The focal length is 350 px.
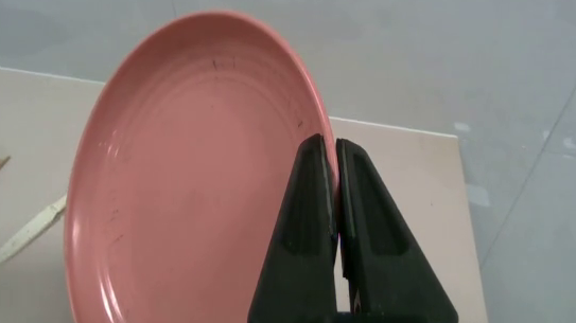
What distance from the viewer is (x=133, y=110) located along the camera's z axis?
219mm

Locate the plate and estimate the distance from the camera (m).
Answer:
(190, 180), 0.198 m

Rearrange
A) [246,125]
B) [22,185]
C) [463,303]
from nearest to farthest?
[246,125]
[463,303]
[22,185]

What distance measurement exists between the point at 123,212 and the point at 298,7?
469mm

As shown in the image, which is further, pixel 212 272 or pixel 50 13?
pixel 50 13

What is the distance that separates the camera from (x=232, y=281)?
6.67 inches

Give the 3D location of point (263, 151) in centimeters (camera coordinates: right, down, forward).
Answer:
(-1.1, -0.5, 16.8)

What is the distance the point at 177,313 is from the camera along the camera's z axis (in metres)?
0.184

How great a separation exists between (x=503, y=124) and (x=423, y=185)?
0.649 ft

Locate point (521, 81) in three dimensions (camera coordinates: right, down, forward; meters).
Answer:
(0.379, -0.131, 0.539)

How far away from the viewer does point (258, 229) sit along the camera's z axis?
16.5 centimetres

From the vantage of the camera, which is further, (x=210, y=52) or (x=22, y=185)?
(x=22, y=185)

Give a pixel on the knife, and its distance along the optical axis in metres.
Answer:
(28, 233), 0.496 metres

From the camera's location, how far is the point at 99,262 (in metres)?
0.211

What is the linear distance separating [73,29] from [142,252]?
2.296ft

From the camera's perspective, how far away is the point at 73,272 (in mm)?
205

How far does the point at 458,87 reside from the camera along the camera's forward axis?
57.5 centimetres

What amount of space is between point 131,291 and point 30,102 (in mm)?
746

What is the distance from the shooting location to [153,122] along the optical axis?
0.706 feet
